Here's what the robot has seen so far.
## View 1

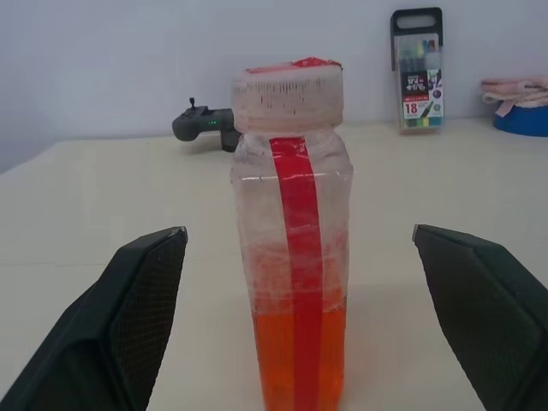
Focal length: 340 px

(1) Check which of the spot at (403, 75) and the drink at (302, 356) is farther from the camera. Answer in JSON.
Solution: {"value": "spot at (403, 75)"}
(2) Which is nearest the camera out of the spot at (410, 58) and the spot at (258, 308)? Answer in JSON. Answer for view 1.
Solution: {"value": "spot at (258, 308)"}
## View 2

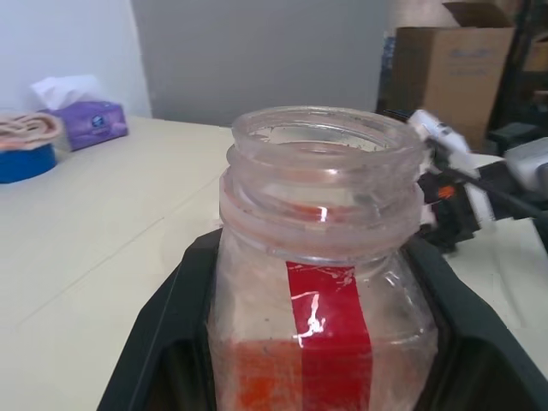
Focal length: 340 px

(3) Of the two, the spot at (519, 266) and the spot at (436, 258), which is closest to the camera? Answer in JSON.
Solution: {"value": "spot at (436, 258)"}
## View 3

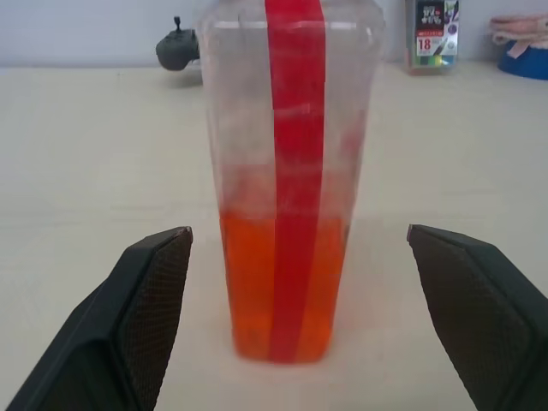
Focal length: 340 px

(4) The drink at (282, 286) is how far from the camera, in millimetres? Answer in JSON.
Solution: {"value_mm": 118}
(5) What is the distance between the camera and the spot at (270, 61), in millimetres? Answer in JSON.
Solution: {"value_mm": 85}
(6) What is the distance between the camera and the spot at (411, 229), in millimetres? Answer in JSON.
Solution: {"value_mm": 102}
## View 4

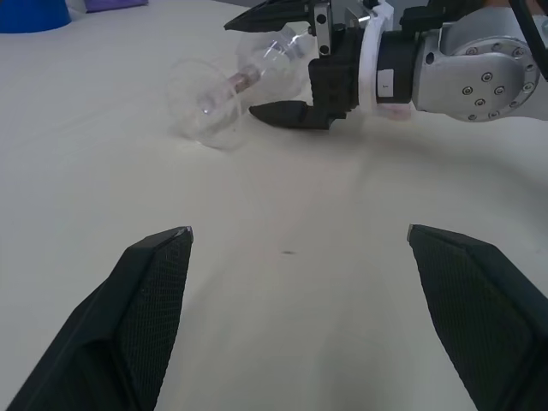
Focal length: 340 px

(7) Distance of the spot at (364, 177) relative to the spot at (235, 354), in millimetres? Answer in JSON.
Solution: {"value_mm": 155}
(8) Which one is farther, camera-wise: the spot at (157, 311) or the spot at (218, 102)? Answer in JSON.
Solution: {"value": "spot at (218, 102)"}
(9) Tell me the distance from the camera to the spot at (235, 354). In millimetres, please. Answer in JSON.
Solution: {"value_mm": 142}
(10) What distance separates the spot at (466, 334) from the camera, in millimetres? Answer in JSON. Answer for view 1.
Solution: {"value_mm": 75}
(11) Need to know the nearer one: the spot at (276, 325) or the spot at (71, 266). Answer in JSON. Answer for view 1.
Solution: {"value": "spot at (276, 325)"}
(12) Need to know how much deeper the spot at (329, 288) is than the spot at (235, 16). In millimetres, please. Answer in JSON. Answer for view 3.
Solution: {"value_mm": 38}
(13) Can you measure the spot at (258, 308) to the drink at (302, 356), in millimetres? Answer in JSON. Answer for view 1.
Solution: {"value_mm": 28}
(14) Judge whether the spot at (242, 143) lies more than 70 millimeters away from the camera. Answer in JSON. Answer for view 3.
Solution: {"value": true}
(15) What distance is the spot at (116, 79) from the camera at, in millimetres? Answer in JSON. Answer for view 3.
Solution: {"value_mm": 467}
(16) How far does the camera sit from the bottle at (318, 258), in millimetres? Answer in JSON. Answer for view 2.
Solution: {"value_mm": 65}
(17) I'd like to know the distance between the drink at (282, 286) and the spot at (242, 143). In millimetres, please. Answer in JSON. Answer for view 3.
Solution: {"value_mm": 52}
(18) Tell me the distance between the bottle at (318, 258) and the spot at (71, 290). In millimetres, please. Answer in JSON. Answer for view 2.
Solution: {"value_mm": 284}
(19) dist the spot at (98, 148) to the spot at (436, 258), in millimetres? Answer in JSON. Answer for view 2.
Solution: {"value_mm": 626}
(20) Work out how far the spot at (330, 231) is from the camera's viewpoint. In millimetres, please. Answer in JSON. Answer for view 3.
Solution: {"value_mm": 109}
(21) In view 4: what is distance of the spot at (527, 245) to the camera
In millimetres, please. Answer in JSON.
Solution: {"value_mm": 203}
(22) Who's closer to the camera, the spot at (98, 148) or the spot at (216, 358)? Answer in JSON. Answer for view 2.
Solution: {"value": "spot at (216, 358)"}
